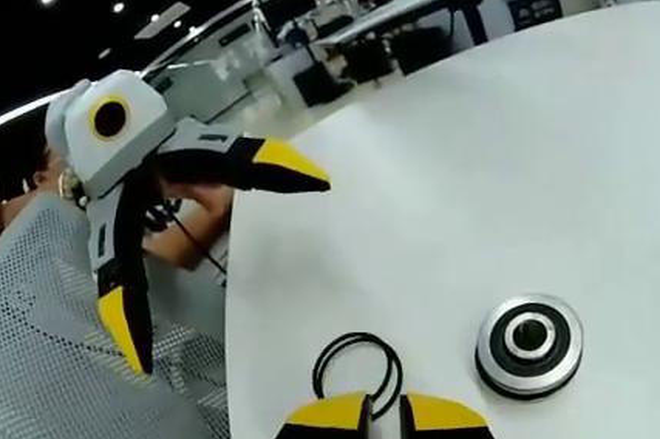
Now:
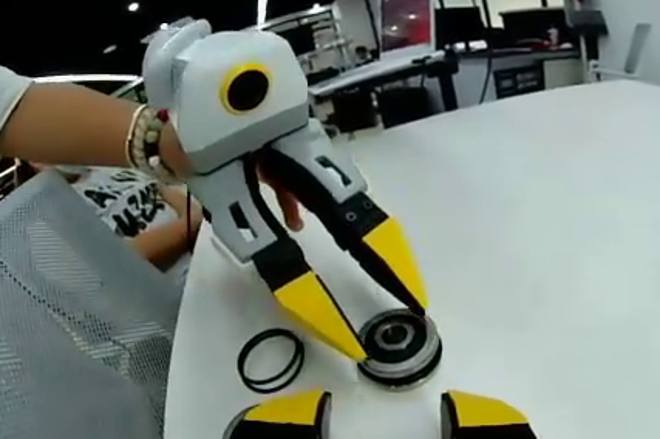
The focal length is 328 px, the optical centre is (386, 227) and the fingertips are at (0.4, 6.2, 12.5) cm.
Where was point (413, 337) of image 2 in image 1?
[553, 335]
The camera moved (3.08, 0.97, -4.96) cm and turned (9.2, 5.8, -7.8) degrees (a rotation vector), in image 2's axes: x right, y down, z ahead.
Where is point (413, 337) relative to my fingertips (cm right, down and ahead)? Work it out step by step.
In image 1: (553, 335)
Lens distortion: too large to triangulate
Depth by eye ≈ 14.9 cm
Right of the camera ≈ 1.3 cm
Down from the camera ≈ 5.2 cm
Offset = (right, down, depth) − fingertips = (1.3, 5.2, 14.9) − (0.4, 6.2, 12.5) = (0.9, -1.0, 2.4) cm
Between the fingers? no
